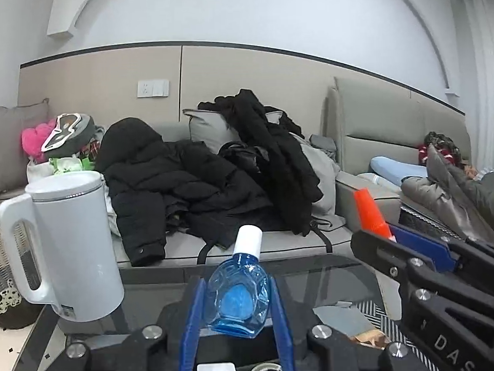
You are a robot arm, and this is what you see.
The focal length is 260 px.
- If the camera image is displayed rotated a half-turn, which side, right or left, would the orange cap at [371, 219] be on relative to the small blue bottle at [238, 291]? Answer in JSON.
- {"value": "left"}
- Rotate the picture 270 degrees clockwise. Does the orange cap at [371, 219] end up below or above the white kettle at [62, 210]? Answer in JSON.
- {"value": "above"}
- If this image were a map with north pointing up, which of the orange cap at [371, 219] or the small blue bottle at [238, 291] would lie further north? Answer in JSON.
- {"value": "the orange cap"}
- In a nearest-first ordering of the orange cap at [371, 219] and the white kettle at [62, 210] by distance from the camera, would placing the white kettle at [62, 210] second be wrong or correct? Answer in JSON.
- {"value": "correct"}
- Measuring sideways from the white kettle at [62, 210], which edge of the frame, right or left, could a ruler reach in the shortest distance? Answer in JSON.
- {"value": "left"}
